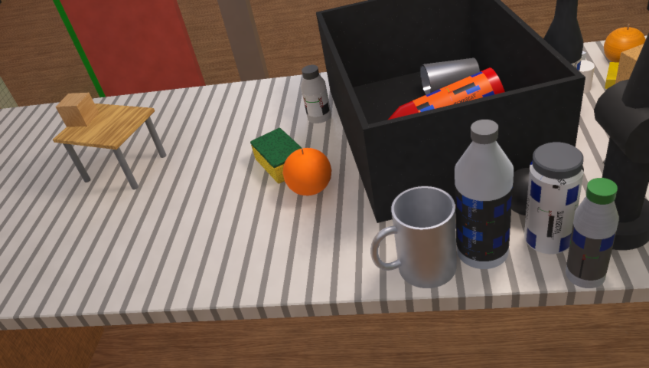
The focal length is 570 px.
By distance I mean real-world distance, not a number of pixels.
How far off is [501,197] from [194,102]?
29.62 inches

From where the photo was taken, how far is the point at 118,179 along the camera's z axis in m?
1.044

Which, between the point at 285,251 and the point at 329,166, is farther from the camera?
the point at 329,166

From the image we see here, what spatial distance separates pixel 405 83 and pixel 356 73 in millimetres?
99

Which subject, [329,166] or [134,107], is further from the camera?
[134,107]

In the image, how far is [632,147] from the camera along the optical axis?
2.068ft

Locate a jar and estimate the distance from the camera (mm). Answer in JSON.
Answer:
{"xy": [552, 196], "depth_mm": 679}

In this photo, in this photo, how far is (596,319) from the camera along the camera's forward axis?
65.16 inches

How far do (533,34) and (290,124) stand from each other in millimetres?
459

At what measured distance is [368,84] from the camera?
114.5 cm

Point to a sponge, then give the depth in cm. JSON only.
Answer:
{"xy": [274, 152], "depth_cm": 95.6}

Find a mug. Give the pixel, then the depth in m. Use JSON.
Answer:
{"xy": [422, 245], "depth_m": 0.688}

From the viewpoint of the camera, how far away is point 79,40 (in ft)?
6.948

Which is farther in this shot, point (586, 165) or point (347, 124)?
point (347, 124)

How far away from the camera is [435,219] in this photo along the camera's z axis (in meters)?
0.755

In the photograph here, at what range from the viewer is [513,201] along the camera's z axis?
2.557ft

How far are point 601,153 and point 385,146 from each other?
0.368m

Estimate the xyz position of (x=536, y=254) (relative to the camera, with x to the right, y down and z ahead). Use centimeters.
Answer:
(28.1, 9.3, 75.2)

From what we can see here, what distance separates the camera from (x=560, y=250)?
29.00 inches

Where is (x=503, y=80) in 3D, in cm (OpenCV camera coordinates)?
(31.6, -18.2, 100.7)

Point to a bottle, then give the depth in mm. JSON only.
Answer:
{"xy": [593, 234], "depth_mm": 642}
